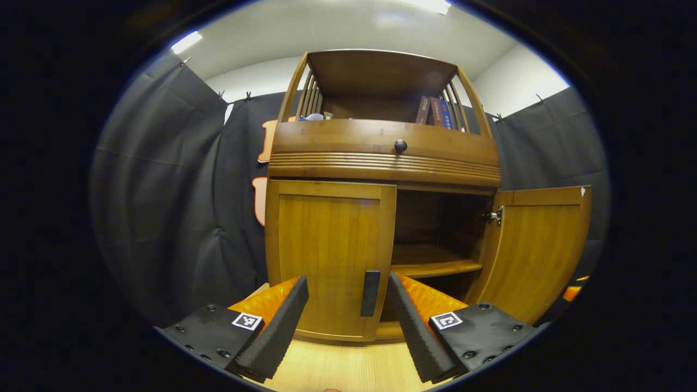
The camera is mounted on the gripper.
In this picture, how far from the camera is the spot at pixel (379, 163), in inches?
13.5
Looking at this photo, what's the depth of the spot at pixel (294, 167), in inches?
13.9
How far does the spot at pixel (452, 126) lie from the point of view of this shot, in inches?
20.6
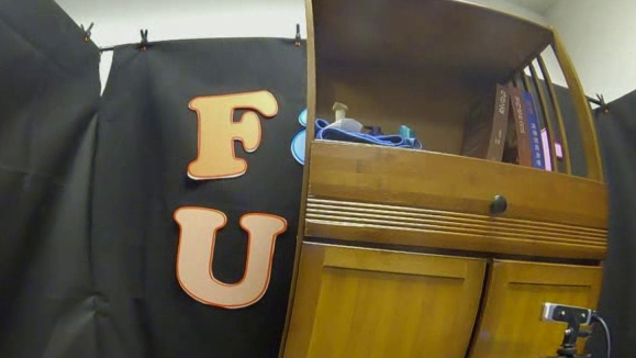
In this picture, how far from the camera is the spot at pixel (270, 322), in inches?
34.8
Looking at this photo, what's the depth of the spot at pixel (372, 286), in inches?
18.3
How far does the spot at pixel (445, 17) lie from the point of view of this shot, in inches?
28.1
